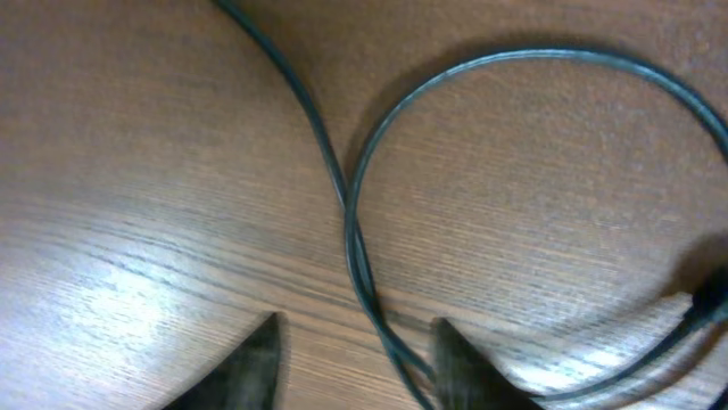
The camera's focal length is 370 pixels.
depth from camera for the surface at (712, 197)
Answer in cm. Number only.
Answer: 14.8
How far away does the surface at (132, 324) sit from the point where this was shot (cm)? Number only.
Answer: 22.1
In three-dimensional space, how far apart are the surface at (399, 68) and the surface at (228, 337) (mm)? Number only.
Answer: 170
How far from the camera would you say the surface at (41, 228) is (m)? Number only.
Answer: 0.223
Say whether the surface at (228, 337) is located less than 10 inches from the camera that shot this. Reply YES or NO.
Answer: YES.
